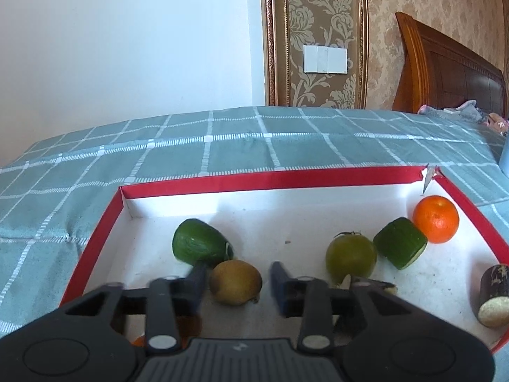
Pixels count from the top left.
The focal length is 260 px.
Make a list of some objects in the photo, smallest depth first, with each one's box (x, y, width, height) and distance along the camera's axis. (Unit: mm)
brown round fruit: [209, 260, 53, 46]; 142 mm
green round fruit: [326, 233, 51, 51]; 149 mm
green cucumber piece: [373, 217, 55, 53]; 159 mm
green cucumber piece: [172, 218, 61, 49]; 164 mm
white wall switch: [303, 45, 45, 29]; 702 mm

